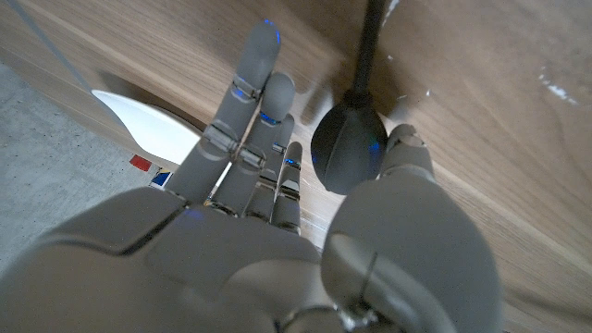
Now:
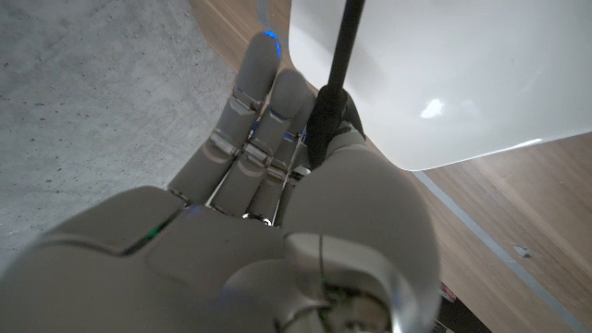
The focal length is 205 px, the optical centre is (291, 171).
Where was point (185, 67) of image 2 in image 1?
[66, 151]
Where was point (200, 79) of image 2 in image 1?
[86, 155]
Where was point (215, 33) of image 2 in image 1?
[89, 124]
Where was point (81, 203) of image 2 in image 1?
out of view
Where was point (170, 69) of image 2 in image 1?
[50, 158]
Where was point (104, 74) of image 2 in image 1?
out of view
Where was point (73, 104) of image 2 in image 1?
out of view
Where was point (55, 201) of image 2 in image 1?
out of view
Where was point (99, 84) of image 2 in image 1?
out of view
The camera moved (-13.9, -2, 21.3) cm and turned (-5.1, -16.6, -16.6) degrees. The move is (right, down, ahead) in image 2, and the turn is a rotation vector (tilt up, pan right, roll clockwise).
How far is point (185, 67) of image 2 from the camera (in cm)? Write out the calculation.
In image 1: (66, 151)
Lens distortion: small, but non-square pixels can throw off triangulation
Estimated depth ≈ 56.1 cm
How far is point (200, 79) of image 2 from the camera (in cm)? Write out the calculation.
In image 1: (86, 155)
Lens distortion: small, but non-square pixels can throw off triangulation
Estimated depth ≈ 64.4 cm
